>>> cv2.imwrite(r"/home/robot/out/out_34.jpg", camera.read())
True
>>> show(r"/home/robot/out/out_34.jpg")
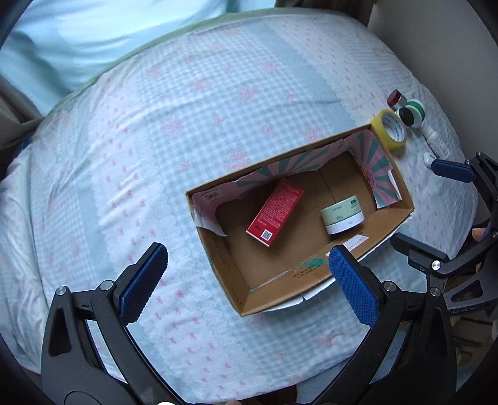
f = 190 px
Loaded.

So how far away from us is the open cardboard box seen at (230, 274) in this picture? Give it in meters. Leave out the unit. 0.242
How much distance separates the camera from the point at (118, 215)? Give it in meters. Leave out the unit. 0.318
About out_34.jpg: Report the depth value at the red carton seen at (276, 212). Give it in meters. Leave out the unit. 0.284
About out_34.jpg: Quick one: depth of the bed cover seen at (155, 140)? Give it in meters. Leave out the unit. 0.352
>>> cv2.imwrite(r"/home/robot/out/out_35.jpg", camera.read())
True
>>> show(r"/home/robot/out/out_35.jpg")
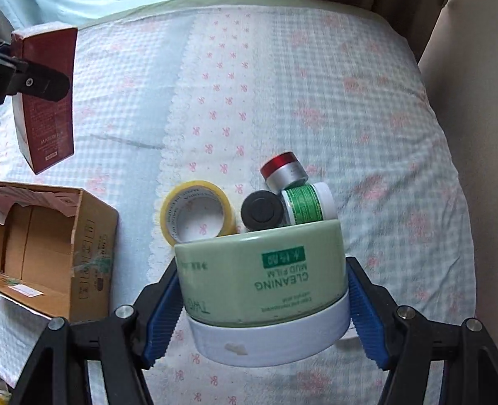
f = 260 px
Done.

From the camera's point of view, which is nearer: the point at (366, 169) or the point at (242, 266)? point at (242, 266)
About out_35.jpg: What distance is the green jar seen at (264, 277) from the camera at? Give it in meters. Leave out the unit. 0.074
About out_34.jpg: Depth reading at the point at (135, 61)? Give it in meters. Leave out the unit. 0.403
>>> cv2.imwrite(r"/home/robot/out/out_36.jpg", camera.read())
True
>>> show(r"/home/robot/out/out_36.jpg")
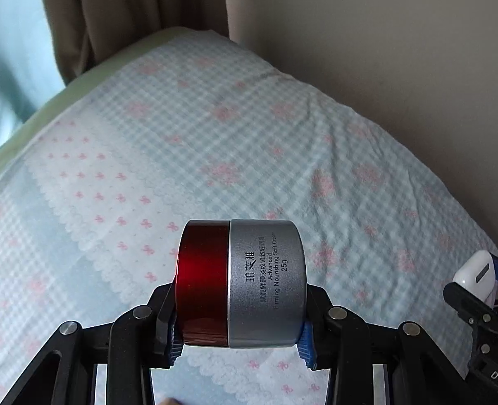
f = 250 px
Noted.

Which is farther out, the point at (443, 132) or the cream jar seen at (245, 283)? point at (443, 132)
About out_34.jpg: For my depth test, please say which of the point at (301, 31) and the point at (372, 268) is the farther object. point at (301, 31)
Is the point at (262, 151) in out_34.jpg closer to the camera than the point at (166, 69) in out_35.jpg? Yes.
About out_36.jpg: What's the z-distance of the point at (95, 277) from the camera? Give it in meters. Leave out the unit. 0.305
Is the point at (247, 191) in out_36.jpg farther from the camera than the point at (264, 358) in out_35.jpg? Yes.
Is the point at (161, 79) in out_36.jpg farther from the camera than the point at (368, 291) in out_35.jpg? Yes.
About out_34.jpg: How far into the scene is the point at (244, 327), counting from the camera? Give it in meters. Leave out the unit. 0.276
